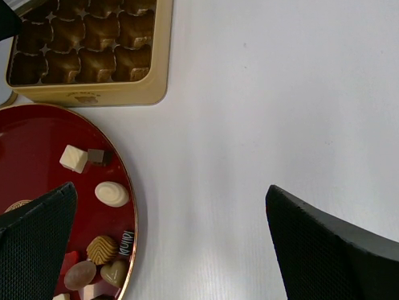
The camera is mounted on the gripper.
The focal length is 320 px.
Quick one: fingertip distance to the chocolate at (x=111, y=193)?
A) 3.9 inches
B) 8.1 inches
B
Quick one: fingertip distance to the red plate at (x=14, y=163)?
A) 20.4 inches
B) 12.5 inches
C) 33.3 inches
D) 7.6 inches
B
